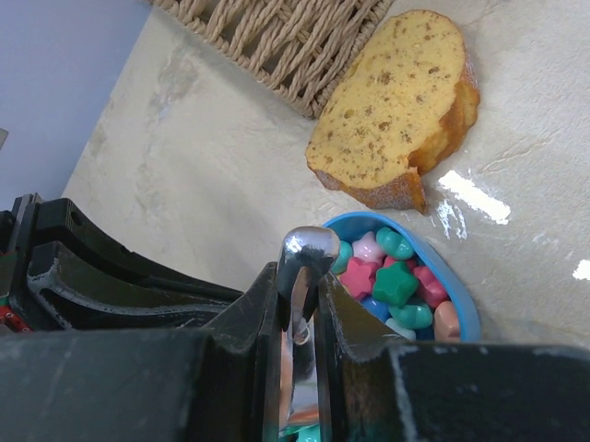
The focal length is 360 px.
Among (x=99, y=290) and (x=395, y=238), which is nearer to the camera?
(x=99, y=290)

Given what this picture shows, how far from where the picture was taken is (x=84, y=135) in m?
0.55

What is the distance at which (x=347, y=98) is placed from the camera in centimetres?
23.0

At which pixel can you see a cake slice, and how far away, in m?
(396, 129), 0.207 m

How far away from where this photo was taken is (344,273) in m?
0.21

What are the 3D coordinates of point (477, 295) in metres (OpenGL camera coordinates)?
(0.092, -0.036, -0.188)

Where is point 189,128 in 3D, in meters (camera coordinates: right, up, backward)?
(-0.117, 0.102, -0.376)

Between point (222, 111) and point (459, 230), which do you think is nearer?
point (459, 230)

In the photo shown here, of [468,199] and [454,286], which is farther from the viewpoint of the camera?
[468,199]

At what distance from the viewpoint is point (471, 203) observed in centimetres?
19.8

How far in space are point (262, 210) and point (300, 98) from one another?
0.09 metres

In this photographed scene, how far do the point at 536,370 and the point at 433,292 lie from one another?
0.512 ft

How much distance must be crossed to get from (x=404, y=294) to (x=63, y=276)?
152mm

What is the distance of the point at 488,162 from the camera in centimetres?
19.7

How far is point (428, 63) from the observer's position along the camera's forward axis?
0.660 feet

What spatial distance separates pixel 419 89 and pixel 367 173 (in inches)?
2.14

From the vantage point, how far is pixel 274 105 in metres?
0.30

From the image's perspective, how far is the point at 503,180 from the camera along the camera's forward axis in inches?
7.51
